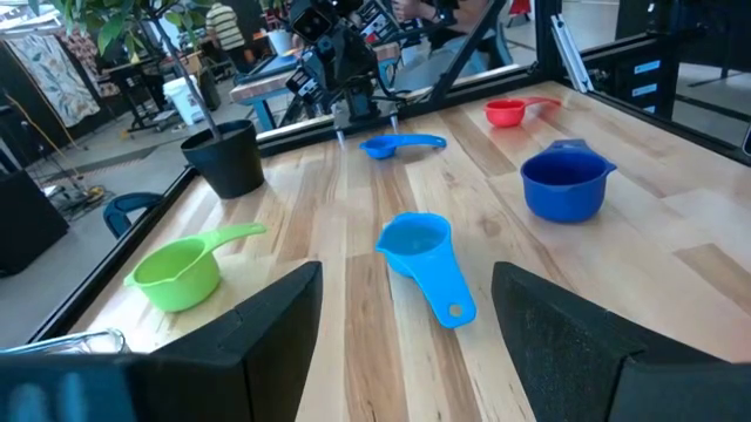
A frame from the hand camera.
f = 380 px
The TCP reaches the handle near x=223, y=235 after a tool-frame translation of 17.9 cm left, 10.7 cm down and 28.4 cm forward.
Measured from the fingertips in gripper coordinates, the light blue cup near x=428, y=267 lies 3.1 cm right, 9.1 cm down and 18.0 cm forward.
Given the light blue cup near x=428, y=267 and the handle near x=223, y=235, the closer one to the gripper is the light blue cup.
